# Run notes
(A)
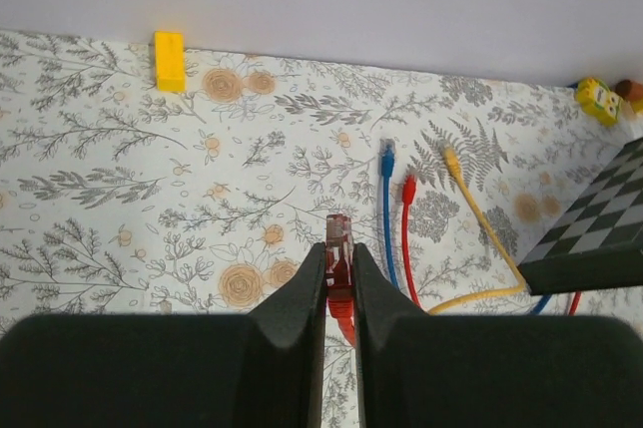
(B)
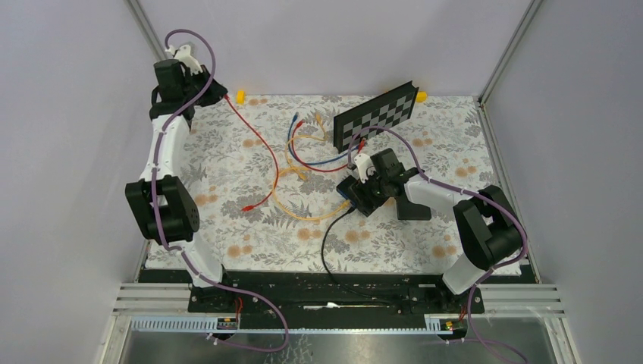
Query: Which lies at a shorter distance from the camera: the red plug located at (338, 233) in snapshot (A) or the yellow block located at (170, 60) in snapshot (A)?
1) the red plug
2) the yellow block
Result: 1
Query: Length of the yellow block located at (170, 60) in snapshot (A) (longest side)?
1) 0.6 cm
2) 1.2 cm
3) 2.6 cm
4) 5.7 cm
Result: 4
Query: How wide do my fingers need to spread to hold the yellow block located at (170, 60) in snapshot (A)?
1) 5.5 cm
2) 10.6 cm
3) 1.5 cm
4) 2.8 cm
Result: 4
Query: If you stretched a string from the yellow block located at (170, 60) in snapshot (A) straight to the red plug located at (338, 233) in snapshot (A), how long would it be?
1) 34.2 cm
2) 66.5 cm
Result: 1
